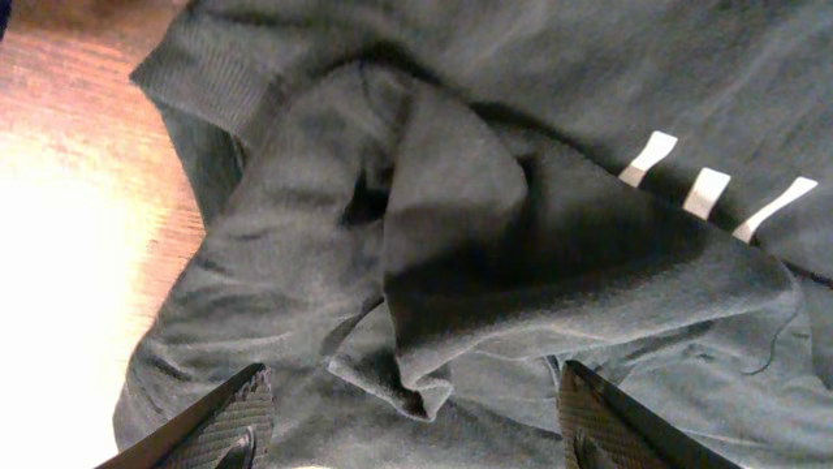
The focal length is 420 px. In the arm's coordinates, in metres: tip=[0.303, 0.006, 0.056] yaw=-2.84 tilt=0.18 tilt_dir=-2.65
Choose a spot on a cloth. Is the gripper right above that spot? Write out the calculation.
Cloth: pixel (371, 288)
Where the gripper would land: (388, 275)
Gap right in the image ≈ -0.006 m
Gap up in the image ≈ -0.005 m
Image right, in the arm's axes = (cos(yaw), sin(yaw)) = (cos(-2.84), sin(-2.84)) = (-0.955, -0.297)
Image up, in the arm's axes = (-sin(yaw), cos(yaw)) = (0.297, -0.955)
Move = gap right · image right + gap up · image up = -0.006 · (-0.955, -0.297) + (-0.005) · (0.297, -0.955) = (0.004, 0.007) m
New position = tip + move = (0.303, 0.006) + (0.004, 0.007) = (0.307, 0.013) m
Length of the move = √(0.004² + 0.007²) = 0.008 m
Lined up (within 0.02 m)? 0.008 < 0.02, so yes
